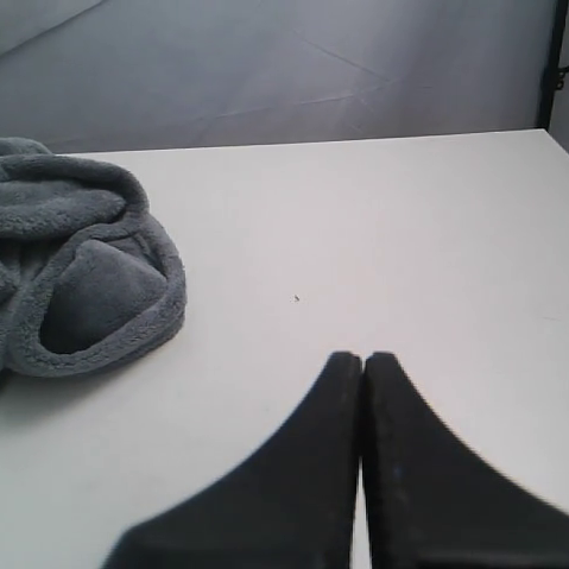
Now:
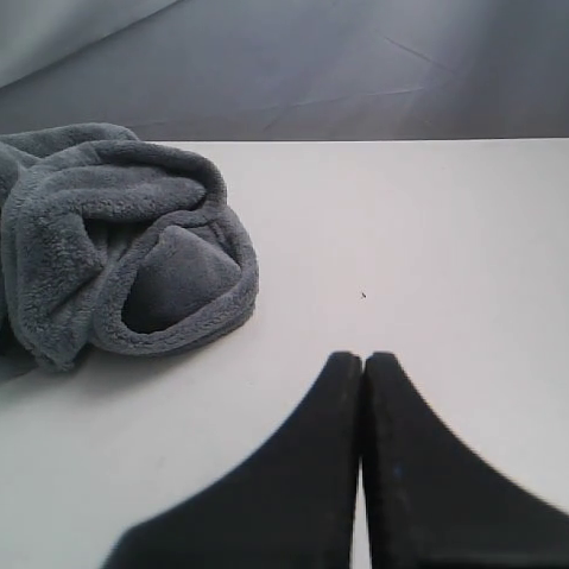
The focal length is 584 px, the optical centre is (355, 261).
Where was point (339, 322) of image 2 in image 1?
[272, 327]
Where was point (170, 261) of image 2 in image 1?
[89, 277]
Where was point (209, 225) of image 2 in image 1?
[132, 237]
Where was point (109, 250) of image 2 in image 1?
[23, 269]
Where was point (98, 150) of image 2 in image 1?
[4, 166]
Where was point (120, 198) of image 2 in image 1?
[30, 215]
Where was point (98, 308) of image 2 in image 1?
[12, 331]
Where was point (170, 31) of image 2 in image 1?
[86, 39]
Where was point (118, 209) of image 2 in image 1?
[28, 226]
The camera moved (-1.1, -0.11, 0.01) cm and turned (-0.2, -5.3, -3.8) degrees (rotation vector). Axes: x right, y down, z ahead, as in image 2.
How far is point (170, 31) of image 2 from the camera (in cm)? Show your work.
In image 1: (86, 39)
Lens distortion: small
Corrected for the turn = (86, 39) rotated by (0.2, 5.3, 3.8) degrees = (163, 30)
Shift in x = 163 - 170 = -7 px, too small to triangulate
Depth by eye ≈ 104.0 cm
